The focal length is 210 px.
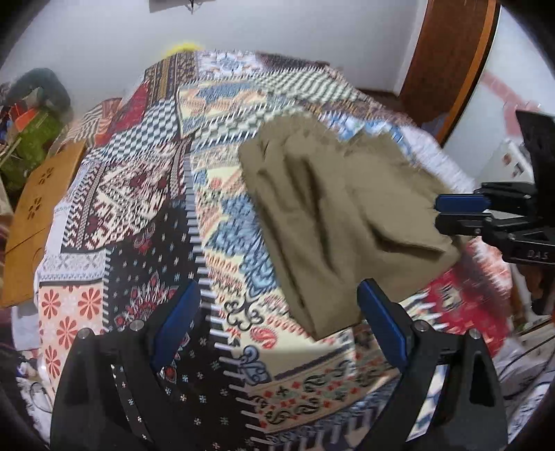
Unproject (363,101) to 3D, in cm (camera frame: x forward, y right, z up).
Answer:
(44.9, 21.8, 31.3)

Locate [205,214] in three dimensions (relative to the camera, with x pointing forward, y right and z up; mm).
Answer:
(189, -68, 9)

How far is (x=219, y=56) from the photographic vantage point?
20.67 inches

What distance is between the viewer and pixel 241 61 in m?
0.529

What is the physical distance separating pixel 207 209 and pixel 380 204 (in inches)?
5.91

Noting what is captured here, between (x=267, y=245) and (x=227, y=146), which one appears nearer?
(x=267, y=245)

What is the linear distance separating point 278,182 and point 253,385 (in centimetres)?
13.9

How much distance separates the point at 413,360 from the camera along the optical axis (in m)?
0.049

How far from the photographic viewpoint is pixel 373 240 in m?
0.121

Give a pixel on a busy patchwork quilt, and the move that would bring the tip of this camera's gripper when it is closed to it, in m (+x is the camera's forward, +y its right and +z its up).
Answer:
[146, 194], offset (0.126, -0.186, 0.076)

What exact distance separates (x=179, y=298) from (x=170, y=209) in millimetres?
148

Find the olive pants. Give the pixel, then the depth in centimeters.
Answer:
[333,222], 12.7 centimeters

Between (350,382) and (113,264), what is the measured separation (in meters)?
0.268

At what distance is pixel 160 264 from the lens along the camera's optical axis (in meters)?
0.178

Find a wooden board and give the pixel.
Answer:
[35,208]

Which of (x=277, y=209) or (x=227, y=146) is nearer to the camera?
(x=277, y=209)

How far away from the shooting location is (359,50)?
4.371 ft

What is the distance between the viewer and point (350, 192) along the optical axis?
0.436 ft

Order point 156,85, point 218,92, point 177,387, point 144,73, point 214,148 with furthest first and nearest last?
point 144,73 > point 156,85 > point 218,92 > point 214,148 > point 177,387

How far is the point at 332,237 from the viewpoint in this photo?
12.6cm
